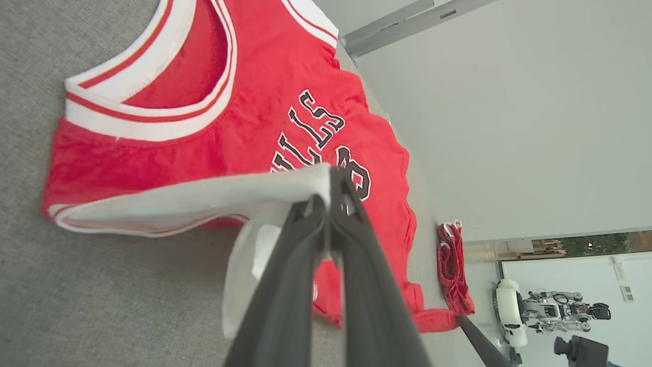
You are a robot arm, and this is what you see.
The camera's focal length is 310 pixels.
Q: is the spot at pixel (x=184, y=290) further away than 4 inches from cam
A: Yes
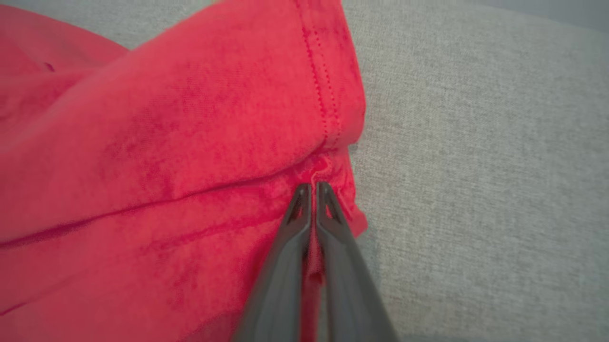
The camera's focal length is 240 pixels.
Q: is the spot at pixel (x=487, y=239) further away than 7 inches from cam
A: No
